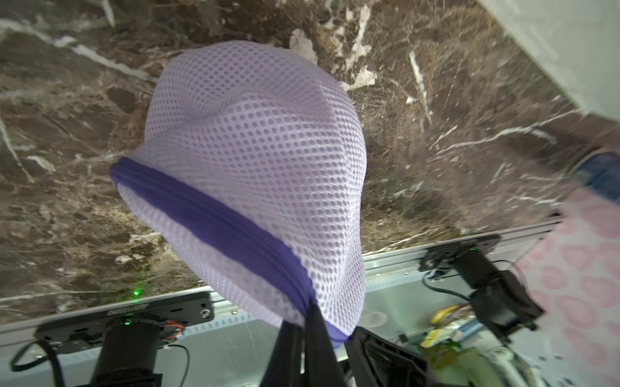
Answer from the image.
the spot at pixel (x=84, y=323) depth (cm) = 27.9
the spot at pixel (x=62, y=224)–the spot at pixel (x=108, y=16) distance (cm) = 17.6
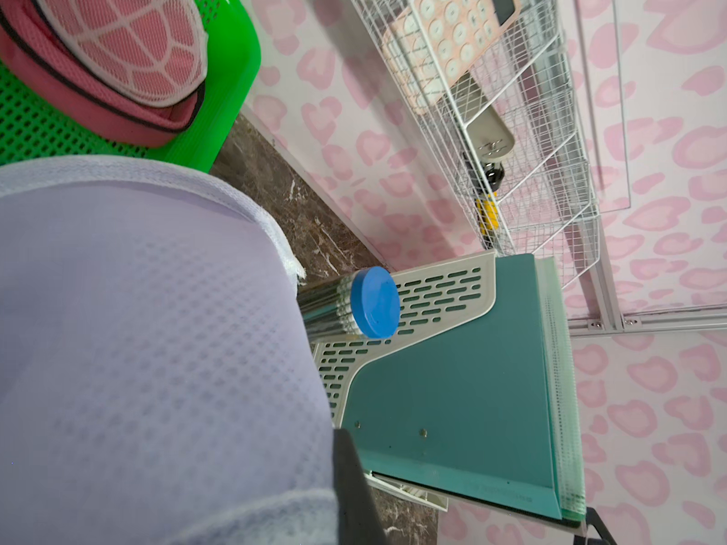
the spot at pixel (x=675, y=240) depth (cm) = 58.9
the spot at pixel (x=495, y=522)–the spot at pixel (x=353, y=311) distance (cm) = 73.4
